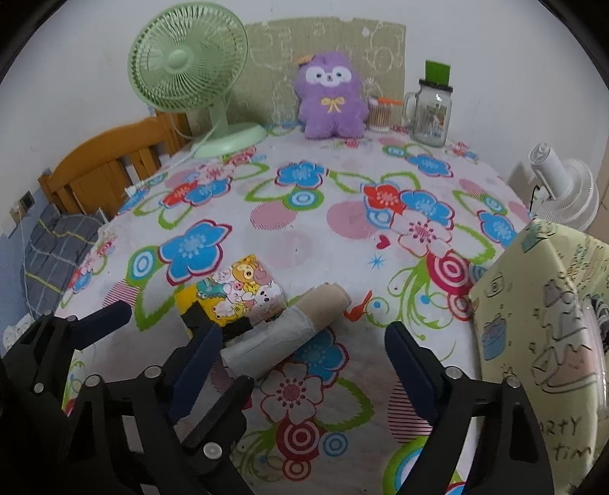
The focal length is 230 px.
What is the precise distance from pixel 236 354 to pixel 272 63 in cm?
58.1

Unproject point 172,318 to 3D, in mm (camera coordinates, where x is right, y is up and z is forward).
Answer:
(-113, -50, 177)

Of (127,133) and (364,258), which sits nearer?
(364,258)

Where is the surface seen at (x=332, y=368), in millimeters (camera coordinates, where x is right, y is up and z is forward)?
(20, -72, 145)

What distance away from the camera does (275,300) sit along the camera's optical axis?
161mm

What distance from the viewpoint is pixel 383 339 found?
0.506 ft

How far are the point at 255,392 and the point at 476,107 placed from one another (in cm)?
74.9

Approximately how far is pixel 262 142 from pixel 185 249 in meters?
0.303

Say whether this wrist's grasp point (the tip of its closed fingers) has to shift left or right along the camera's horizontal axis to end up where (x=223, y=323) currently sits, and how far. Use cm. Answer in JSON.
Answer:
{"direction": "left", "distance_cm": 5.4}

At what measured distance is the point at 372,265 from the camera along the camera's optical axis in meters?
0.199

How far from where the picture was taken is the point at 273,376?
0.472 feet

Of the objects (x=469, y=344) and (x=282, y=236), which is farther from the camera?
(x=282, y=236)

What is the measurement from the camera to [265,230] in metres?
0.241

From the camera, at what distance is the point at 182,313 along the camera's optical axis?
0.497 feet

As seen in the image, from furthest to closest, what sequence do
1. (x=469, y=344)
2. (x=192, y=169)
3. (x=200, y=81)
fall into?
(x=192, y=169)
(x=200, y=81)
(x=469, y=344)

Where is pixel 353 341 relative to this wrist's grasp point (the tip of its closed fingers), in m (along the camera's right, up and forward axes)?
(0.035, -0.020, 0.027)

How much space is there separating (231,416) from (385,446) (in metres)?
0.096

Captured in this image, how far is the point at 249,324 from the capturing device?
15.9cm

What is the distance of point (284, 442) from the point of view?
0.113 metres

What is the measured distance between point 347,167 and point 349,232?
0.144 metres

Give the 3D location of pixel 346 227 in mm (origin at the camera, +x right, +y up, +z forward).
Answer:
(45, 33, 234)

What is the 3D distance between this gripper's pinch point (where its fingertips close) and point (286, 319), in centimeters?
2.7

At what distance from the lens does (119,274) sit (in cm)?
21.5

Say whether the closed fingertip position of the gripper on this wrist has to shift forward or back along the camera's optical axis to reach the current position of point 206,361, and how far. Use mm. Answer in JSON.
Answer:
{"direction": "back", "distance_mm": 38}

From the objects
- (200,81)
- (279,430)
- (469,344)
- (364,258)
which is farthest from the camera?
(200,81)

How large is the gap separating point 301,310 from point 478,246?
0.672ft

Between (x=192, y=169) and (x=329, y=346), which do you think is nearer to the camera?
(x=329, y=346)
